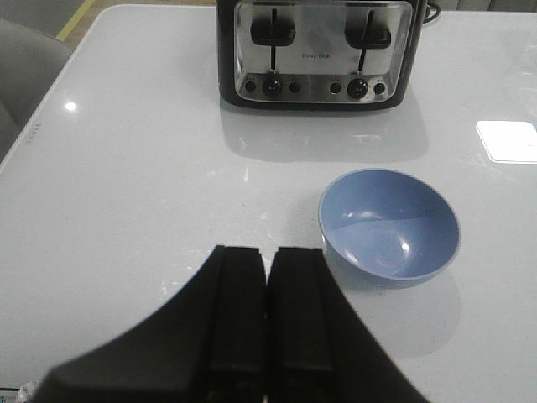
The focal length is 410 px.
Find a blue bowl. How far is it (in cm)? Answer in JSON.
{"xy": [388, 227], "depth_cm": 45.2}
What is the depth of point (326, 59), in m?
0.531
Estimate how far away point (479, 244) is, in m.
0.444
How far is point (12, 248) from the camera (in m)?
0.437
